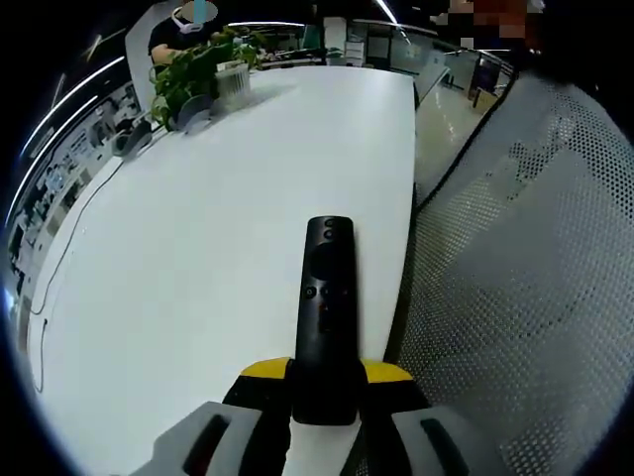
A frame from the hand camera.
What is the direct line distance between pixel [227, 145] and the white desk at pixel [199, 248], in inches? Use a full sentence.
Pixel [227, 145] and the white desk at pixel [199, 248] are 8.5in apart.
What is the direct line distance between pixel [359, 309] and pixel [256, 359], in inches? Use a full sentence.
Pixel [359, 309] and pixel [256, 359] are 3.2in apart.
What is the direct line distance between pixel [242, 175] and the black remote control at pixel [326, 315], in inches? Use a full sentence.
Pixel [242, 175] and the black remote control at pixel [326, 315] are 8.1in apart.
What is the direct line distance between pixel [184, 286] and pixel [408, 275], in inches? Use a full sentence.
Pixel [184, 286] and pixel [408, 275] are 7.7in apart.
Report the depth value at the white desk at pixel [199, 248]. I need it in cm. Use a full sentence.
The white desk at pixel [199, 248] is at a depth of 17.5cm.
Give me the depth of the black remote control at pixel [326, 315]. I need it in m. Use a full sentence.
The black remote control at pixel [326, 315] appears at a camera distance of 0.119m.
